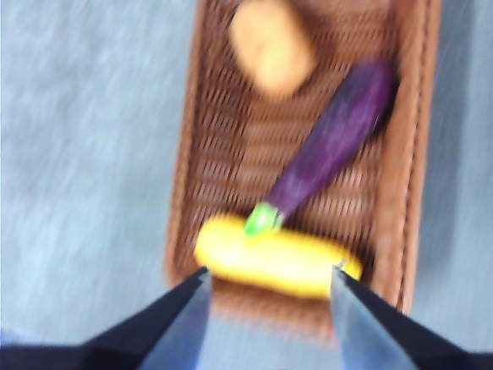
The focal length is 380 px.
> What is the separation between the fingertips and the potato at pixel column 273, row 50?
roughly 20.5 cm
> Say whether the brown wicker basket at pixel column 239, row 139 is left of the gripper.
yep
> In the direction the gripper is pointing, how far off is the brown wicker basket?
roughly 23.0 cm
> How much left-right adjustment before the fingers are lined up with the eggplant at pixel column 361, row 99?
6.1 cm right
